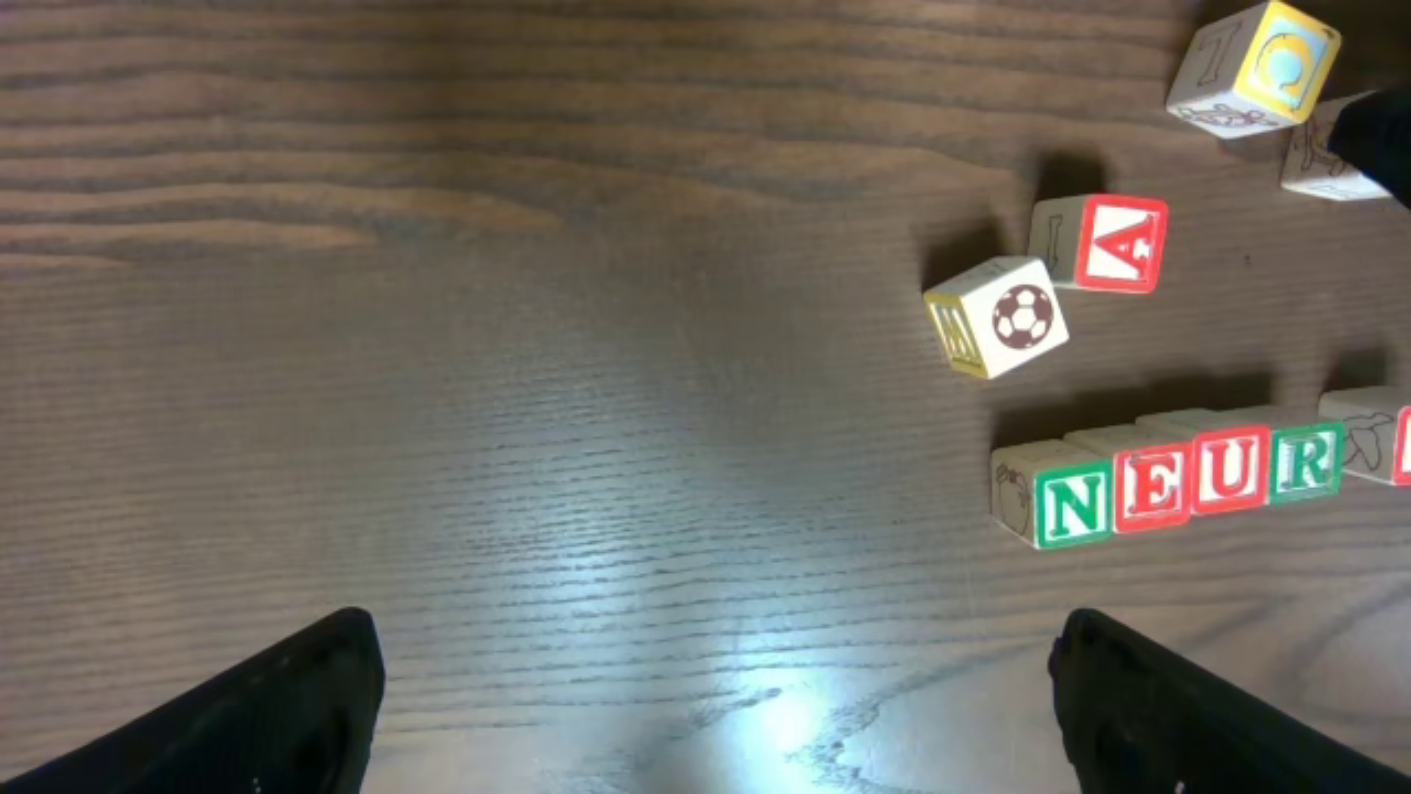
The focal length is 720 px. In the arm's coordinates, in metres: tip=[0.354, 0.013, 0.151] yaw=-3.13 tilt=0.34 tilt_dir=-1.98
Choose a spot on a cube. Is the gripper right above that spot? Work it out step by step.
Cube: pixel (1257, 65)
Spot straight below the gripper: (641, 428)
Error right in the image ≈ 0.194 m
Error up in the image ≈ 0.122 m
Image right, in the arm's axes = (cos(yaw), sin(yaw)) = (cos(-3.13), sin(-3.13)) = (-1.000, -0.012)
Image up, in the arm's axes = (-sin(yaw), cos(yaw)) = (0.012, -1.000)
Move = error right · image right + error up · image up = 0.194 · (-1.000, -0.012) + 0.122 · (0.012, -1.000) = (-0.193, -0.124) m
New position = tip + move = (0.354, 0.013) + (-0.193, -0.124) = (0.161, -0.111) m
Distance to move = √((-0.193)² + (-0.124)²) = 0.229 m
Lined up (within 0.02 m)? 0.229 ≥ 0.02, so no
